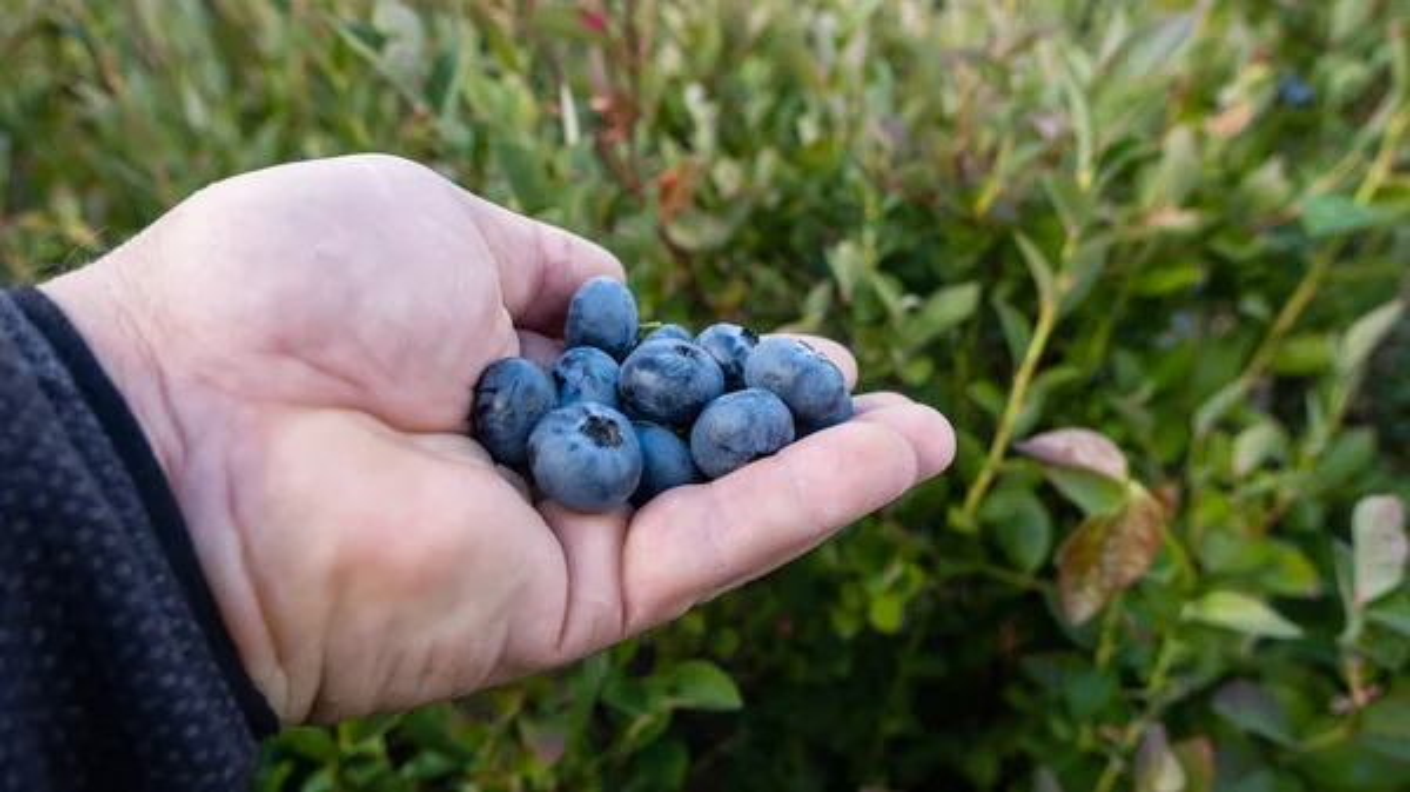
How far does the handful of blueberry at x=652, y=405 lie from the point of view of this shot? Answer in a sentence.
Seen from the camera, the handful of blueberry at x=652, y=405 lies at a depth of 8.9 inches.
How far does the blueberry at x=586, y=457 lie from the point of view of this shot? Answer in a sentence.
Seen from the camera, the blueberry at x=586, y=457 lies at a depth of 8.2 inches.
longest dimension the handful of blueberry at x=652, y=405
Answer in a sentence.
In the real world, the longest dimension of the handful of blueberry at x=652, y=405 is about 2.2 inches.
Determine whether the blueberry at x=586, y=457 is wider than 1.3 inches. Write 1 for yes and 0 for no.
0
